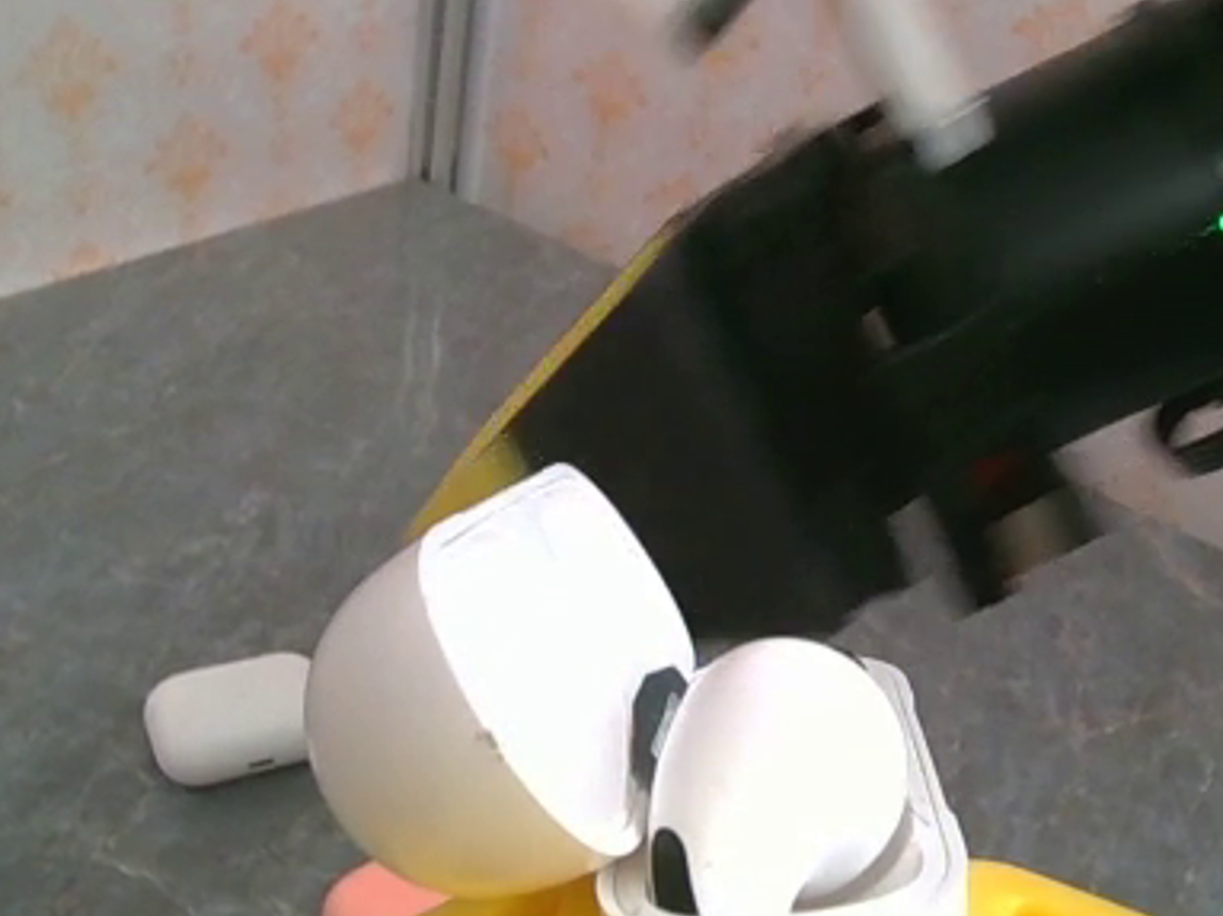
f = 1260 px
Q: Suppose the fingers open to 1.5 inches. Is the charging case seen at 483,668 narrow enough to slip between them?
[A] No
[B] Yes
A: B
Q: Is the small white pebble-shaped case seen at 218,722 closer to the camera than the charging case seen at 483,668? Select closer if so, farther if not.
[A] closer
[B] farther
A: B
Q: Which way along the image's horizontal axis does the charging case seen at 483,668 need to go to meet the small white pebble-shaped case seen at 218,722? Select left or right.
[A] right
[B] left
A: B
